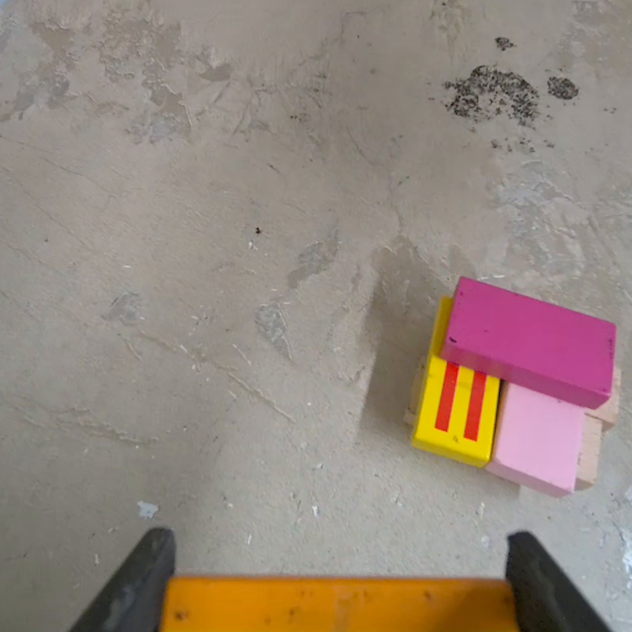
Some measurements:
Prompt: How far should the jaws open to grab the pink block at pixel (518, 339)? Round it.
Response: Around 0.03 m across.

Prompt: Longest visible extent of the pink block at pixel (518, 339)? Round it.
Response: 0.06 m or so.

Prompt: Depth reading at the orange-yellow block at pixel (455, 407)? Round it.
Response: About 0.20 m from the camera.

